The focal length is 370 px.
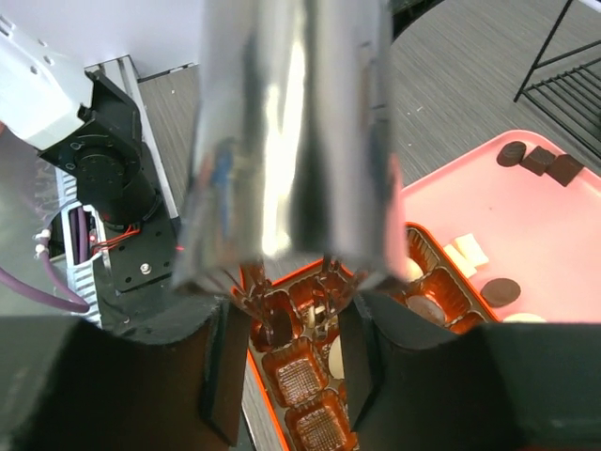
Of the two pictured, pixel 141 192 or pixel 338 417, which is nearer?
pixel 338 417

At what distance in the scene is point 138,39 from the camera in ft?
1.89

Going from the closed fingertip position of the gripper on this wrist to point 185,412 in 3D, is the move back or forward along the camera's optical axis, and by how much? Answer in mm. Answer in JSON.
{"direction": "back", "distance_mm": 85}

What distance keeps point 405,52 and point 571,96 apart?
228 millimetres

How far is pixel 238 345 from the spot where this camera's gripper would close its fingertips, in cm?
4.9

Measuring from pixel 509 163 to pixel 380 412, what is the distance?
0.42 m

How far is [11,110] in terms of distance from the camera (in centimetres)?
26.1

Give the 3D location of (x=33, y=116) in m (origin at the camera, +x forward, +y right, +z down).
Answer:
(0.267, -0.198, -0.079)

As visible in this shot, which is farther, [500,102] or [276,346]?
[500,102]

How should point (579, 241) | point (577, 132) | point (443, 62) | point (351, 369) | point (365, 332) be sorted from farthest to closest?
1. point (443, 62)
2. point (577, 132)
3. point (579, 241)
4. point (351, 369)
5. point (365, 332)

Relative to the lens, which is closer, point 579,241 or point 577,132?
point 579,241

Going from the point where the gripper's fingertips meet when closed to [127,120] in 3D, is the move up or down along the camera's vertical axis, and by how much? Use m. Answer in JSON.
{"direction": "up", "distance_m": 0.110}

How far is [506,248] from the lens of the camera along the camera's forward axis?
365 millimetres

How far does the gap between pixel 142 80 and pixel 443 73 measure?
0.45 metres

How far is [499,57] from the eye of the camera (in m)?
0.53

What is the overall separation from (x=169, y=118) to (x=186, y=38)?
0.19 meters

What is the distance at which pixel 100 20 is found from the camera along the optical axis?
20.97 inches

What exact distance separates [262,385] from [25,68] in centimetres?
27.4

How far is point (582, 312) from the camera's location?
1.074 feet

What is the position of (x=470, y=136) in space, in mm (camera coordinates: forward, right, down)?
(450, 207, -109)

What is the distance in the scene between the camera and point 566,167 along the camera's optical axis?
390mm

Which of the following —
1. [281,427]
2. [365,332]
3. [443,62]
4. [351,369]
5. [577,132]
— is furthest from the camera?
[443,62]

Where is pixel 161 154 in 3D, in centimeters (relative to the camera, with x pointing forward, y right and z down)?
(46.7, -18.0, -9.0)

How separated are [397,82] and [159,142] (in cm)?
33.5

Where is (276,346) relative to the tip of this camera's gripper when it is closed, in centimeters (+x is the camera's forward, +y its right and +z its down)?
(15.9, -1.9, 8.4)

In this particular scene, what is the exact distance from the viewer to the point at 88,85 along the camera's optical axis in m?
0.30

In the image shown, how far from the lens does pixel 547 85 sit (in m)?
0.48
